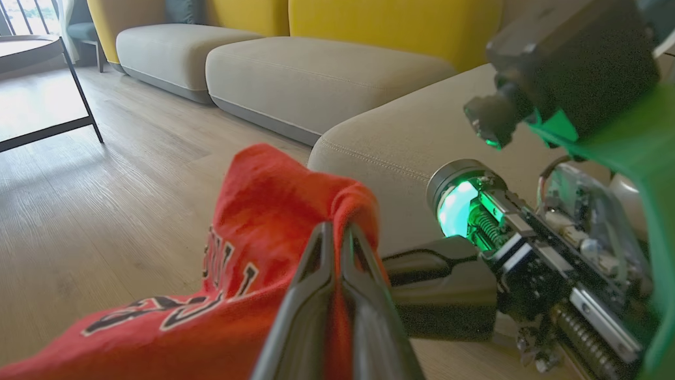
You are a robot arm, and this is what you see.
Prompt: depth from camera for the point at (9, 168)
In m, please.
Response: 1.289 meters.

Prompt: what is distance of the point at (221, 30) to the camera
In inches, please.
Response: 77.7 inches.

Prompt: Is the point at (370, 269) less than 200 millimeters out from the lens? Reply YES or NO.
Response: YES.

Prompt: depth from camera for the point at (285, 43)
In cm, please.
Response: 150.6 centimeters.

